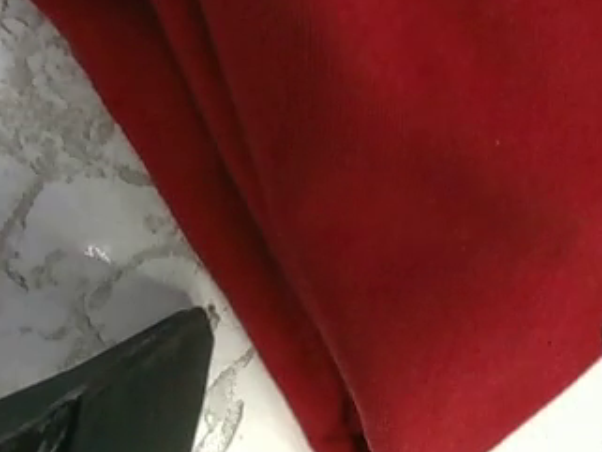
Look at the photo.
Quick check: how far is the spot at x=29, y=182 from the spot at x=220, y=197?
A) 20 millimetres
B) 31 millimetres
B) 31 millimetres
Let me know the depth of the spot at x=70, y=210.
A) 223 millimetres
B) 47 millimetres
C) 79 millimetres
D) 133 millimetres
D) 133 millimetres
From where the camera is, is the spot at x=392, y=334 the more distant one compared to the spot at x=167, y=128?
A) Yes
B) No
A) Yes
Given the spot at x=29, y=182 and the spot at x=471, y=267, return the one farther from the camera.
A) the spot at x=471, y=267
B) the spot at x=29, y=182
A) the spot at x=471, y=267
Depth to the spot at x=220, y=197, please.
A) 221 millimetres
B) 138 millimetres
B) 138 millimetres
